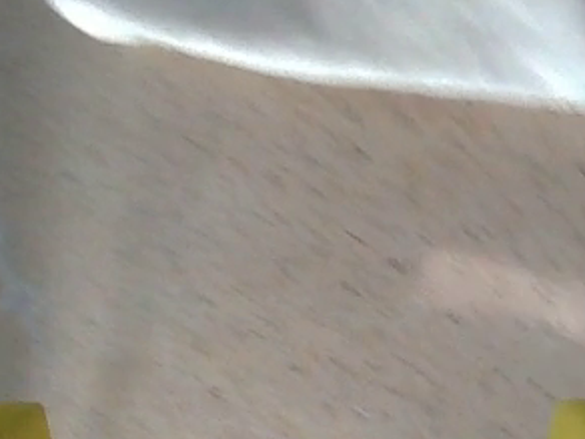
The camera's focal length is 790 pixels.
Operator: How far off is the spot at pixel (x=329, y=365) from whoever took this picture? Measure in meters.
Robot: 0.283
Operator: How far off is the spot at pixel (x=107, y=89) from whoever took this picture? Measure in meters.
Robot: 0.316
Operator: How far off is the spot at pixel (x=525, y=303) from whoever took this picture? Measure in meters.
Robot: 0.222
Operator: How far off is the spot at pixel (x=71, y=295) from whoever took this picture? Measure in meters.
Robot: 0.391
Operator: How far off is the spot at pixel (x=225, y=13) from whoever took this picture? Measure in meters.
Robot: 0.220
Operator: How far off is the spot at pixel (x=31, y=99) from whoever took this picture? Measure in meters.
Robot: 0.357
